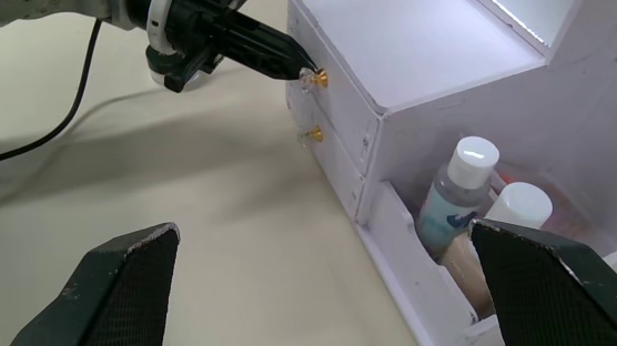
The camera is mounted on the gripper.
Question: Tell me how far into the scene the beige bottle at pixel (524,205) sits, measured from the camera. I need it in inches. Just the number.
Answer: 8.2

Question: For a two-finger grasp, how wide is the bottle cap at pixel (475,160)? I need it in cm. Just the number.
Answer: 2.1

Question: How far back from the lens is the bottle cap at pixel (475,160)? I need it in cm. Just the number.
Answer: 23.2

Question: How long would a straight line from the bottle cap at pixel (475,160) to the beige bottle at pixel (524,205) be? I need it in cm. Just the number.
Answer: 3.6

